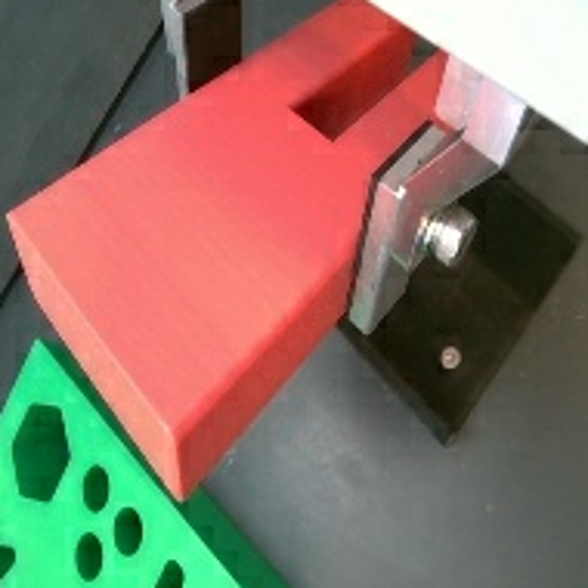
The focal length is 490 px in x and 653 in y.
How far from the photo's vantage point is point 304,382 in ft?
1.063

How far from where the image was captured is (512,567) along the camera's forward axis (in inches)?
10.78

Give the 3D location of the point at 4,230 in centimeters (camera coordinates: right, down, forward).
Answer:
(-24.9, -4.1, 39.6)

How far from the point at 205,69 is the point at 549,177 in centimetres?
23.1

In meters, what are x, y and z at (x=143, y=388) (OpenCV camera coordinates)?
(-0.030, 0.014, 0.095)

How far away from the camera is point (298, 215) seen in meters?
0.129

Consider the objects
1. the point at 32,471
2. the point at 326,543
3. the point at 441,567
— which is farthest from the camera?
the point at 32,471

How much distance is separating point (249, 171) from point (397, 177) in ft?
0.141

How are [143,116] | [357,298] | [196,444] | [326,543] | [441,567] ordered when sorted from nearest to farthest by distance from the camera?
[196,444], [357,298], [441,567], [326,543], [143,116]

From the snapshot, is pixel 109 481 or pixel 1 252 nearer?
pixel 109 481

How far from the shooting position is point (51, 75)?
1.243 feet

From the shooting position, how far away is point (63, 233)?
0.113m

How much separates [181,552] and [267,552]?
2.44 inches

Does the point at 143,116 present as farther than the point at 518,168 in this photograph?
Yes

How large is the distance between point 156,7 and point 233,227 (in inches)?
13.07

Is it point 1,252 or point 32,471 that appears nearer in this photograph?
point 32,471

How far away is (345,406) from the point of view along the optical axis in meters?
0.314

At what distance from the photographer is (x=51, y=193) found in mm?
120

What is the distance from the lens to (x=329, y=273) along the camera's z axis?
12.2 cm

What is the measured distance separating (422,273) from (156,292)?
226 mm

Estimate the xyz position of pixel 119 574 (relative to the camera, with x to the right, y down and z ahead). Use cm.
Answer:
(-10.7, 13.0, 28.7)

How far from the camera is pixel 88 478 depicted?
30.8cm

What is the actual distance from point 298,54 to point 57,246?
9.9cm
